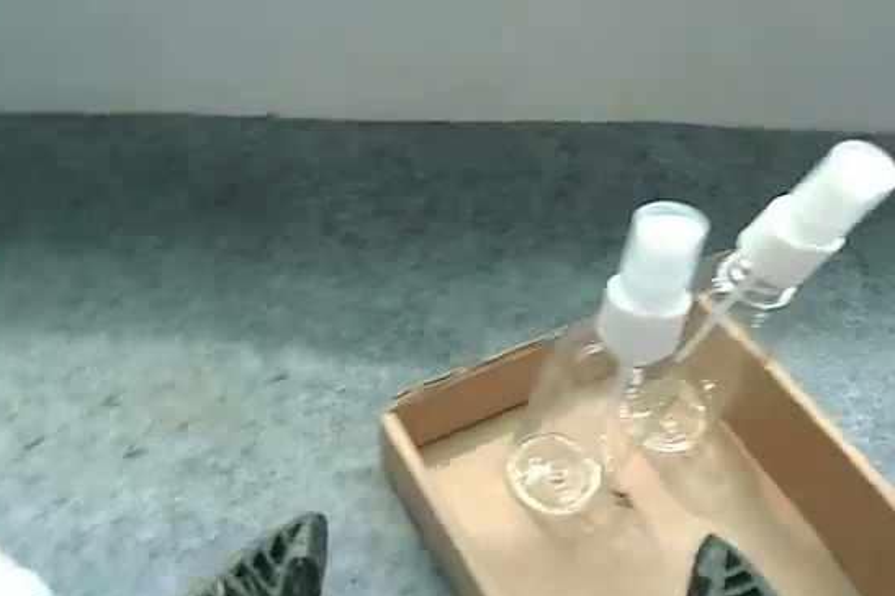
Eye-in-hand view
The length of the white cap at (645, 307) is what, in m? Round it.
0.05 m
